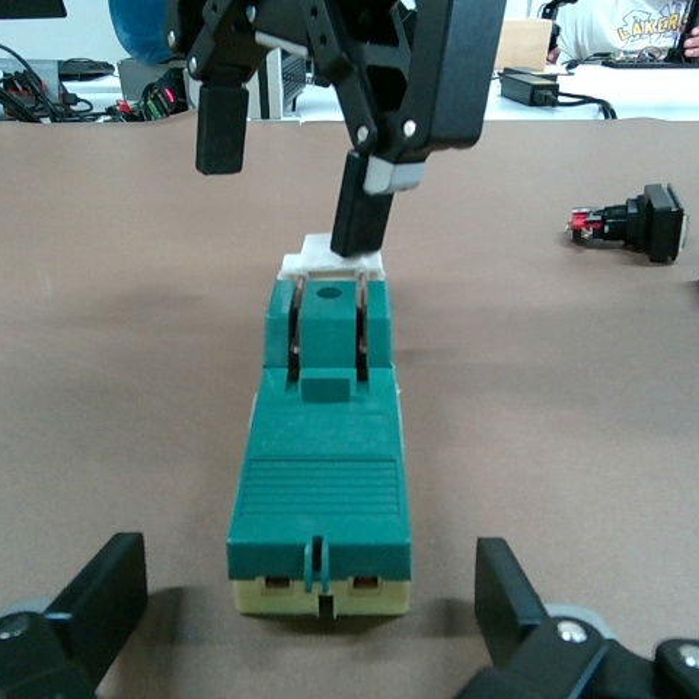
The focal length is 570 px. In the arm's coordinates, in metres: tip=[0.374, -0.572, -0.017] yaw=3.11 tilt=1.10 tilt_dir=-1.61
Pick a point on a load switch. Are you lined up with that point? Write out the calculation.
Load switch: pixel (321, 439)
Where the gripper would land if it went straight down: (311, 569)
Error right in the image: about 0.003 m
Error up in the image: about 0.013 m
Image right, in the arm's axes = (cos(yaw), sin(yaw)) = (cos(3.11), sin(3.11)) = (-1.000, 0.032)
Image up, in the arm's axes = (-sin(yaw), cos(yaw)) = (-0.032, -1.000)
Move = error right * image right + error up * image up = 0.003 * (-1.000, 0.032) + 0.013 * (-0.032, -1.000) = (-0.003, -0.013) m
Goal = tip + move = (0.374, -0.572) + (-0.003, -0.013) = (0.371, -0.585) m
Length of the move = sqrt((-0.003)^2 + (-0.013)^2) = 0.013 m
Lined up (within 0.02 m)? 0.013 < 0.02, so yes
